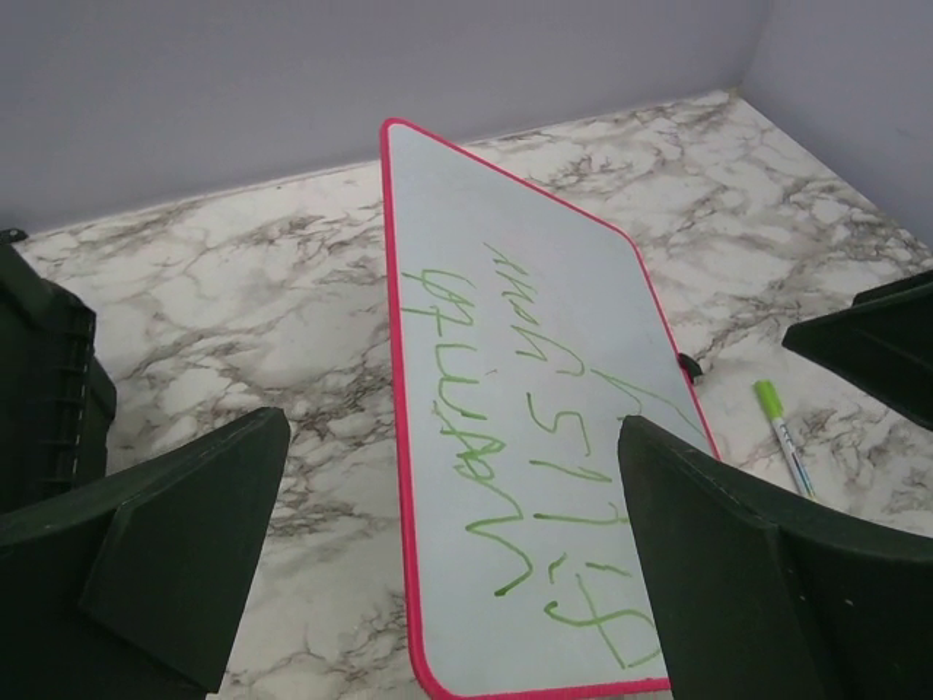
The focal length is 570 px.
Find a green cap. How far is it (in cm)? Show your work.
Location: (766, 390)
Endpoints: (761, 381), (777, 417)
Size in pixels = sqrt((777 - 761)**2 + (417 - 381)**2) = 39 px
Physical size ~ 3.7 cm
Depth = focal length * physical size / size in pixels = 570 * 3.7 / 39 = 54.1 cm
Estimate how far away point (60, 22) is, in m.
0.476
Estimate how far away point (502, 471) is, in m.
0.322
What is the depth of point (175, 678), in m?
0.096
